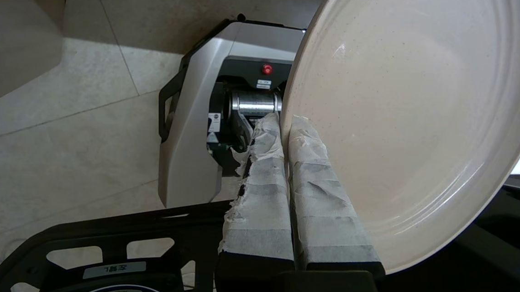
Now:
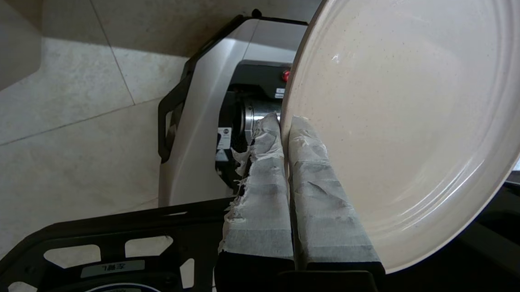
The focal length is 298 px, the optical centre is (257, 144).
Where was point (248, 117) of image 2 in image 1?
[234, 105]
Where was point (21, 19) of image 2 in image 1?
[49, 22]
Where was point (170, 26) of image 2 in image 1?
[169, 28]
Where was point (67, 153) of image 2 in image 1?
[80, 136]
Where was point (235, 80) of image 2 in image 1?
[223, 73]
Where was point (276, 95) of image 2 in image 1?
[258, 85]
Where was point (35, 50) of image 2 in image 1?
[57, 47]
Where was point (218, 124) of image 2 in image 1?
[209, 110]
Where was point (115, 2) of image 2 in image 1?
[123, 8]
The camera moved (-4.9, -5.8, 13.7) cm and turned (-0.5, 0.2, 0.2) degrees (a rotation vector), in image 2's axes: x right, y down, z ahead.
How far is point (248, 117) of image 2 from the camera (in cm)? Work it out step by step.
Match in image 1: (234, 105)
Lens distortion: small
Corrected for the turn = (234, 105) rotated by (0.5, -0.2, -0.2) degrees = (233, 102)
Disparity in x = 233 − 248 = -15 px
Pixels from centre = 233 − 257 = -24 px
Depth = (focal length × move right − pixels from centre × move ahead) / disparity = (298 × (-4.9) − (-24) × 13.7) / (-15) = (-1460.2 − (-328.8)) / (-15) = -1131.4 / (-15) = 75.4 cm
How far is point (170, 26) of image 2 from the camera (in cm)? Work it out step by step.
Match in image 1: (169, 28)
Lens distortion: small
Corrected for the turn = (169, 28) rotated by (0.5, -0.2, -0.2) degrees = (167, 25)
Disparity in x = 167 − 170 = -3 px, too small to triangulate
Depth by eye ≈ 81.3 cm
